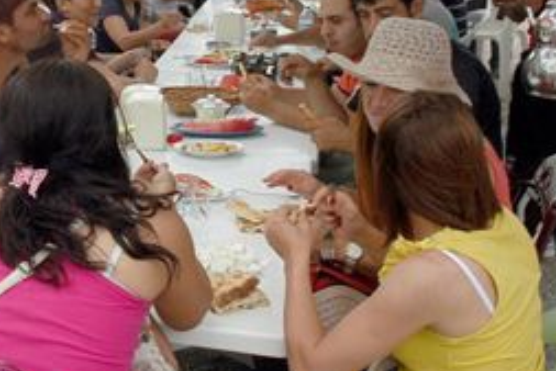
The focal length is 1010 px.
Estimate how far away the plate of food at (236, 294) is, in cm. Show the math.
Opposite edges: (212, 298), (266, 298)
Real span ≈ 11.4 cm
Span in the image = 266 - 212 = 54 px
Depth = focal length × real span / span in the image = 1010 × 11.4 / 54 = 213.2 cm
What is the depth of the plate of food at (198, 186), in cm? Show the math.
Opposite edges: (176, 187), (222, 192)
Real span ≈ 12.7 cm
Span in the image = √((222 - 176)² + (192 - 187)²) = 46 px
Depth = focal length × real span / span in the image = 1010 × 12.7 / 46 = 278.8 cm
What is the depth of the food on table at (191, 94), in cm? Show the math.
Opposite edges: (164, 100), (238, 100)
Real span ≈ 27.5 cm
Span in the image = 238 - 164 = 74 px
Depth = focal length × real span / span in the image = 1010 × 27.5 / 74 = 375.3 cm
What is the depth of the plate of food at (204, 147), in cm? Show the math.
Opposite edges: (174, 148), (242, 148)
Real span ≈ 21.1 cm
Span in the image = 242 - 174 = 68 px
Depth = focal length × real span / span in the image = 1010 × 21.1 / 68 = 313.4 cm
